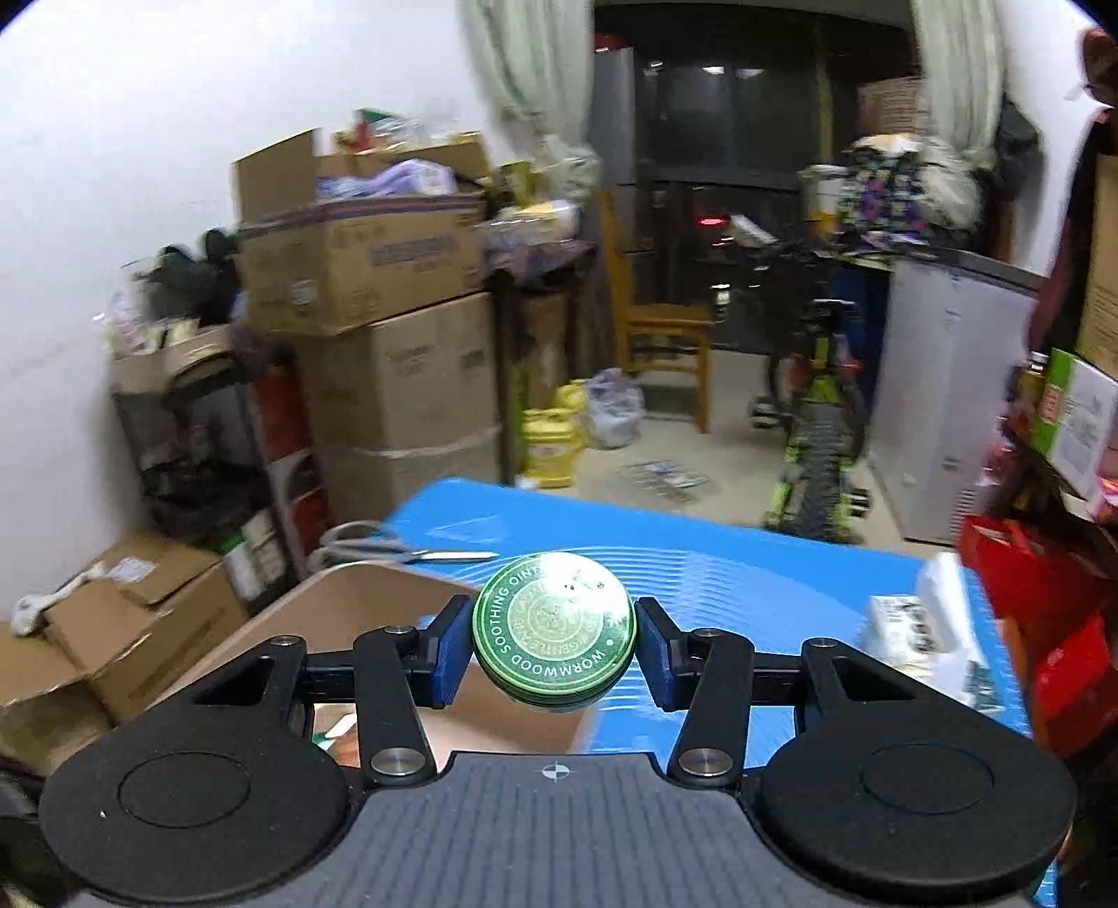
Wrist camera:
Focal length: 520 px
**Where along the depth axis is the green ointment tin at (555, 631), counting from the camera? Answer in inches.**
roughly 4.5 inches

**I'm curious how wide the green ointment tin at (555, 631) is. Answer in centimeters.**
roughly 3.7 centimeters

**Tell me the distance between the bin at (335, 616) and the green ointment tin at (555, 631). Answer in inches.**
roughly 10.1 inches

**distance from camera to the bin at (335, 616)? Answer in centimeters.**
roughly 32.0 centimeters

